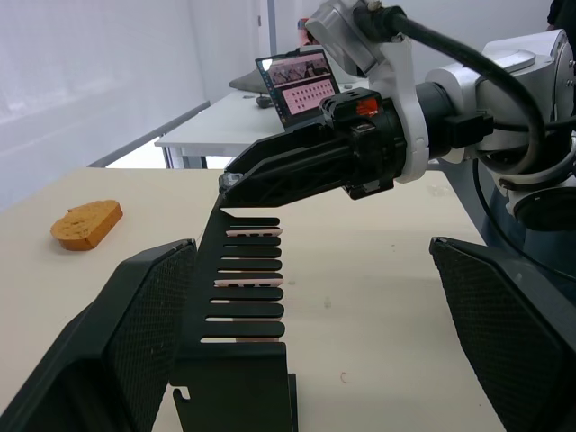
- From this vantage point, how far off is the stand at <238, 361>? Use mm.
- Somewhere near 130 millimeters.
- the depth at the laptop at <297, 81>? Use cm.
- It's about 110.0 centimeters away.
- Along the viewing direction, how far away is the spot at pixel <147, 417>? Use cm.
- Maybe 6.9 centimeters.
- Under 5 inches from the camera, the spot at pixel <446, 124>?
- no
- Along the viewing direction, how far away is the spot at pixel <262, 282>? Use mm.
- The spot at pixel <262, 282> sits about 157 millimeters away.
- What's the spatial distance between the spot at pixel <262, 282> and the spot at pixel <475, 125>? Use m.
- That's roughly 0.150 meters.
